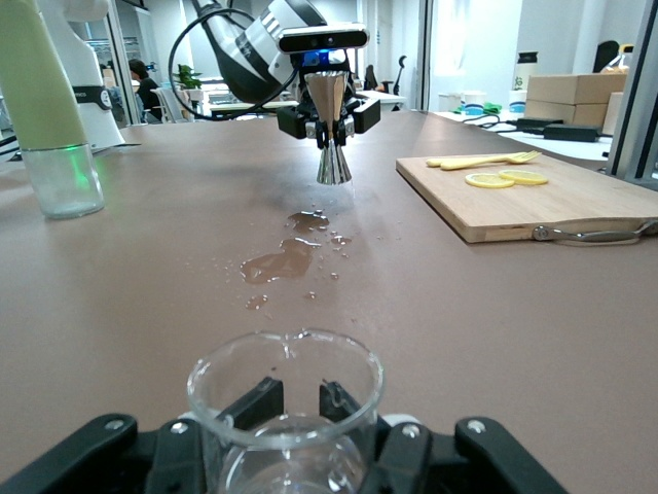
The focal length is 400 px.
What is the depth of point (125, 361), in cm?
22.7
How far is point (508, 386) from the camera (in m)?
0.197
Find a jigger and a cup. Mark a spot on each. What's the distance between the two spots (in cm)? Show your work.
Jigger: pixel (325, 84), depth ≈ 41.3 cm
Cup: pixel (284, 403), depth ≈ 15.9 cm
Offset across the image ≈ 23.3 cm
Depth offset = 41.3 − 15.9 = 25.4 cm
Straight-line distance = √(offset across the image² + depth offset²) = √(23.3² + 25.4²) = 34.5 cm
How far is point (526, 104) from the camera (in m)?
1.206
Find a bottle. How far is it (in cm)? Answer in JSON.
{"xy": [526, 66], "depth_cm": 139.8}
